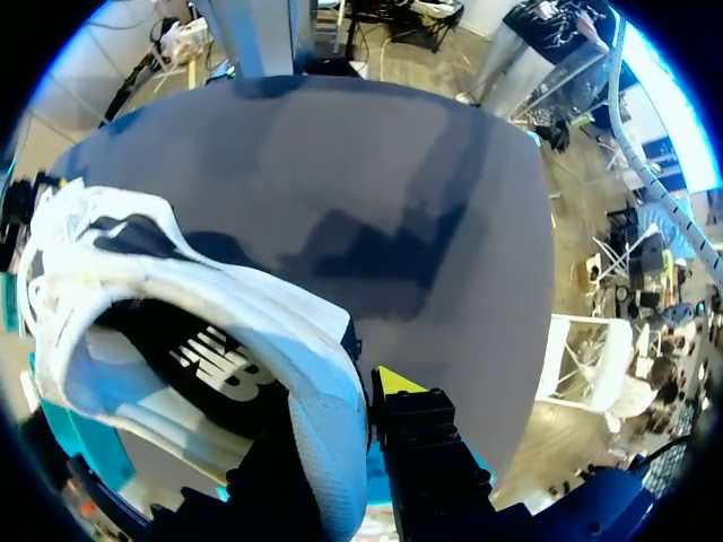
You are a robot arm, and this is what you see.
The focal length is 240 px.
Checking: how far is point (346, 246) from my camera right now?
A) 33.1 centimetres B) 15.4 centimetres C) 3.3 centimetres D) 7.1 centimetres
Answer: A
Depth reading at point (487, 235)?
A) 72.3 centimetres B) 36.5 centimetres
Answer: B
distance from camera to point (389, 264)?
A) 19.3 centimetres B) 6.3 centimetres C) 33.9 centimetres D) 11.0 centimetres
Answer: C
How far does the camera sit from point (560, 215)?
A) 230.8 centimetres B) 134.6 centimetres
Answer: B
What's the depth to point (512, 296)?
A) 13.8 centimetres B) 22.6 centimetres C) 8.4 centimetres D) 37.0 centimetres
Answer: D
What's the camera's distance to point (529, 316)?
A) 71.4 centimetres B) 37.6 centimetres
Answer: B
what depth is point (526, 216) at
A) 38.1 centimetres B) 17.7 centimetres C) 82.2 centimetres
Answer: A
